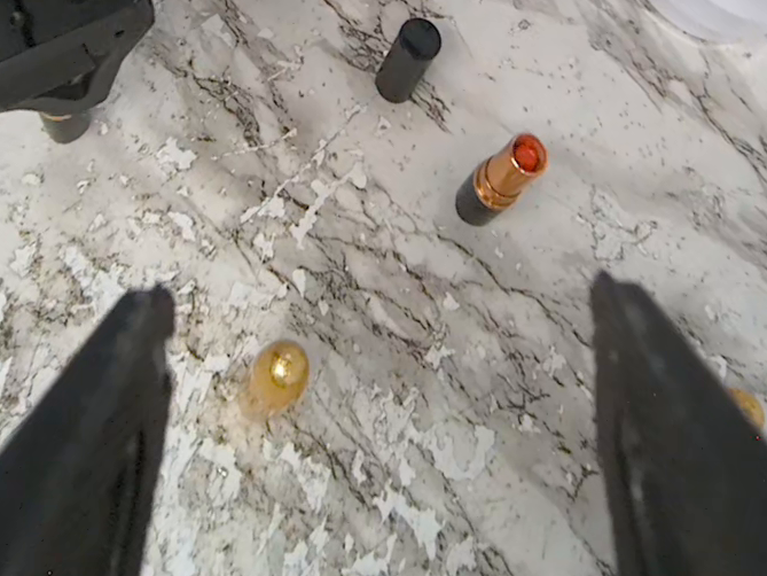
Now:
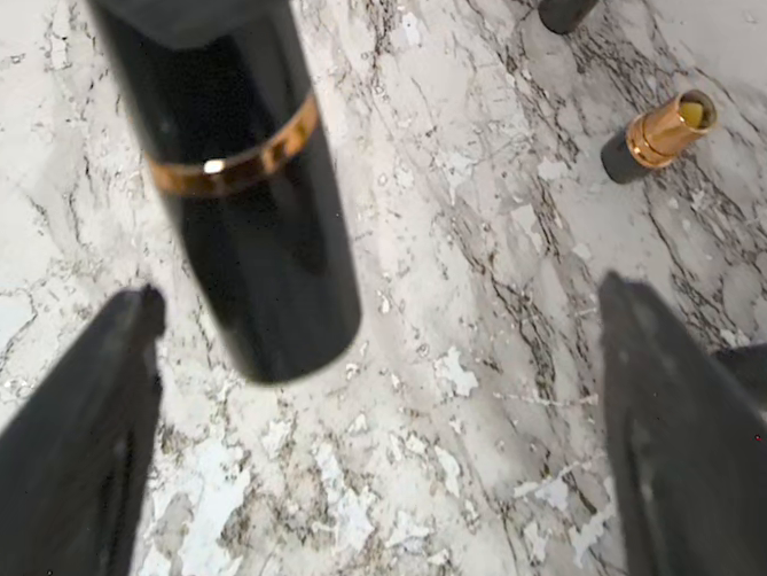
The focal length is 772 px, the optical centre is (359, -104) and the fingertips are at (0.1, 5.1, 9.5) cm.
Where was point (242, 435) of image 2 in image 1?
out of view
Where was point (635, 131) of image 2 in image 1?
out of view
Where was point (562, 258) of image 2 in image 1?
[250, 44]
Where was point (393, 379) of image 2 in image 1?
[122, 178]
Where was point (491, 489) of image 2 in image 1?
[221, 224]
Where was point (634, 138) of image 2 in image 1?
out of view
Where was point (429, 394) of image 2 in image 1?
[155, 178]
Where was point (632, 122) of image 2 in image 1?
out of view
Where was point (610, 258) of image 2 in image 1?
[289, 31]
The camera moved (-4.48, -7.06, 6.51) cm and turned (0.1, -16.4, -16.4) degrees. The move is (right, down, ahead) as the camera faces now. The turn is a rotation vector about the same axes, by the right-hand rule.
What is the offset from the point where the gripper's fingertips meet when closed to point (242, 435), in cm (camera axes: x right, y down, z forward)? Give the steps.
Match in image 1: out of view, so can't triangulate
Depth by eye ~ 26.4 cm
Right of the camera ~ -4.0 cm
Down from the camera ~ 17.2 cm
Offset = (right, down, depth) - fingertips = (-4.0, 17.2, 26.4) - (0.1, 5.1, 9.5) = (-4.1, 12.1, 16.9) cm
Between the fingers? no
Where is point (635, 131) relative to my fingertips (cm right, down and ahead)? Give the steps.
Match in image 1: out of view, so can't triangulate
Depth by eye ~ 30.8 cm
Right of the camera ~ 11.0 cm
Down from the camera ~ 8.7 cm
Offset = (right, down, depth) - fingertips = (11.0, 8.7, 30.8) - (0.1, 5.1, 9.5) = (10.9, 3.6, 21.3) cm
Between the fingers? no
